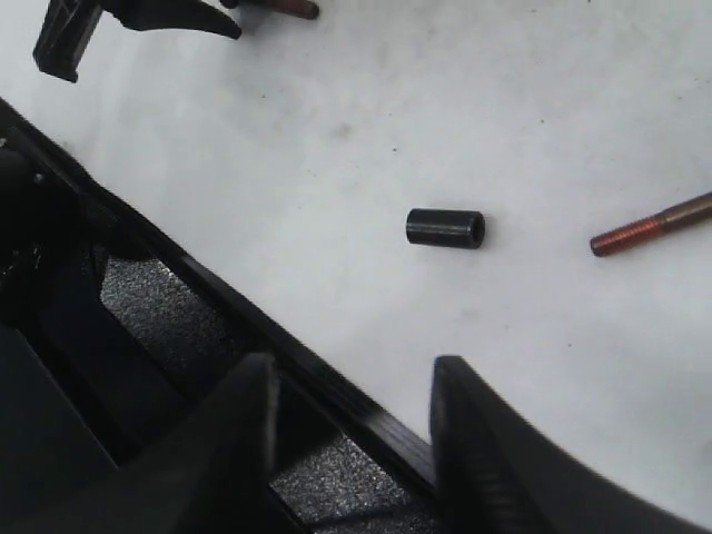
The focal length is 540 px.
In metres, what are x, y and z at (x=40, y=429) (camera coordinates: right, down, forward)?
(-0.251, 0.148, 0.435)

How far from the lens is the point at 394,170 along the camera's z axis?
280 mm

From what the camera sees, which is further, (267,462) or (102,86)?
(102,86)

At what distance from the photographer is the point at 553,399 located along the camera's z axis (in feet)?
0.78

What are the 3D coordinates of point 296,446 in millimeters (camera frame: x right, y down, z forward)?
(-33, 112, 301)

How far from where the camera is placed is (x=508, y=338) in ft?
0.81

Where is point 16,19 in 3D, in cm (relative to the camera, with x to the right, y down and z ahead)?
(-30.5, -20.0, 49.1)

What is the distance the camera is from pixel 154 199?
386mm

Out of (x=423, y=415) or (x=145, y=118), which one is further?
(x=145, y=118)

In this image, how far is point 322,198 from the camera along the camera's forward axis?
0.30 meters

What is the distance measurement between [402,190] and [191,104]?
0.562 ft

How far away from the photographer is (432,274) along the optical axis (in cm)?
26.9

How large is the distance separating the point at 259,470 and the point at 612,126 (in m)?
0.20

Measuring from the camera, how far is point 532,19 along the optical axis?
9.51 inches

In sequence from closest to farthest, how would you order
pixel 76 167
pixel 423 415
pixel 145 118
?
pixel 423 415 → pixel 145 118 → pixel 76 167

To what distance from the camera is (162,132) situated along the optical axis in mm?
381

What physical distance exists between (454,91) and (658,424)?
0.17 meters

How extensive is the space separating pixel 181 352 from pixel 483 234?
0.696 feet

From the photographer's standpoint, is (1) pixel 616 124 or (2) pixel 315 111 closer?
(1) pixel 616 124

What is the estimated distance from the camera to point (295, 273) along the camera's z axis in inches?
12.46

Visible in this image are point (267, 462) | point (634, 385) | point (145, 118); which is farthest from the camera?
point (145, 118)

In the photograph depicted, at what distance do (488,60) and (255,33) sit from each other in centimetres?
15.2
